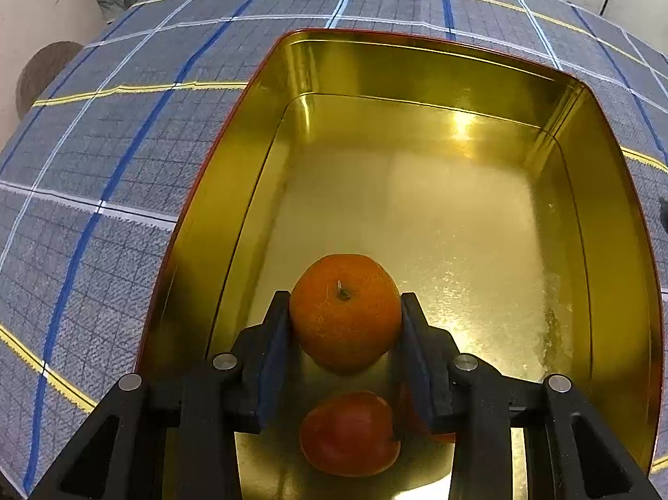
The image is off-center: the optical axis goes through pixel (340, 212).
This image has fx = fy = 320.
<question>Where would the tangerine be in the camera's coordinate system (x right, y down, z forward)? Give x, y, z in millimeters.</question>
<answer>1, 30, 98</answer>
